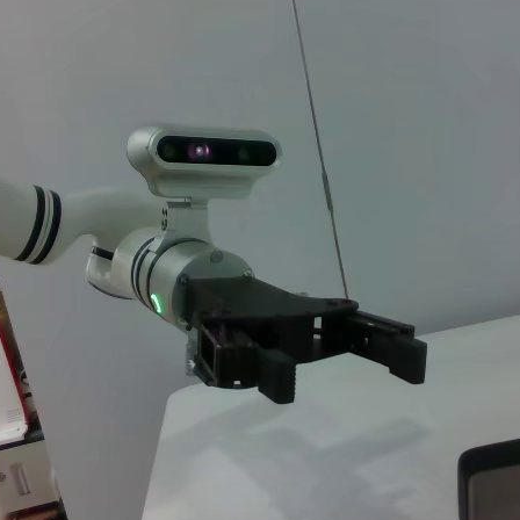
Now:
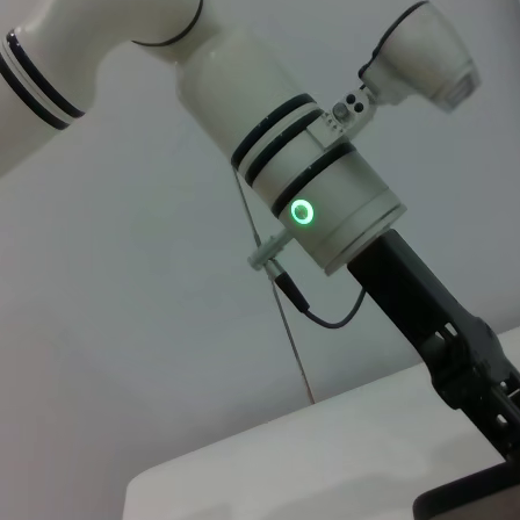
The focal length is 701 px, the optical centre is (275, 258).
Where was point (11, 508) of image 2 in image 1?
[53, 404]
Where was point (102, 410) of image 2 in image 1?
[150, 325]
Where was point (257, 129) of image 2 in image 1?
moved
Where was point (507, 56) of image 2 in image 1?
out of view
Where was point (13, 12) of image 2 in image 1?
out of view
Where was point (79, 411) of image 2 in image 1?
[128, 322]
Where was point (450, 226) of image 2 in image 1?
out of view
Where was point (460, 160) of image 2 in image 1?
out of view
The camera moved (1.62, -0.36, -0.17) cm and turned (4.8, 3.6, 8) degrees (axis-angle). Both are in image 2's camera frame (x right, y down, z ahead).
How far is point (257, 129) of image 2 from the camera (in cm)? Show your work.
Same point in image 1: it moved, so can't triangulate
Depth by eye ≈ 39.6 cm
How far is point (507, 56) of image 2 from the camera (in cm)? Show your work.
Same point in image 1: out of view, so can't triangulate
Depth by eye ≈ 81.0 cm
